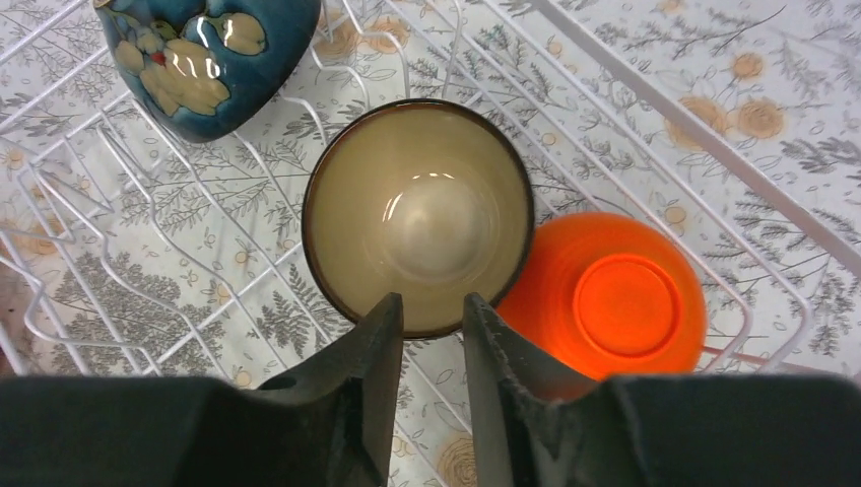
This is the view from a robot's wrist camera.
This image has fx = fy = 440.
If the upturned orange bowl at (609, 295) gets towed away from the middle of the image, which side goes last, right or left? Left.
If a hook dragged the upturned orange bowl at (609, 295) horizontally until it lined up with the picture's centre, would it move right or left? Left.
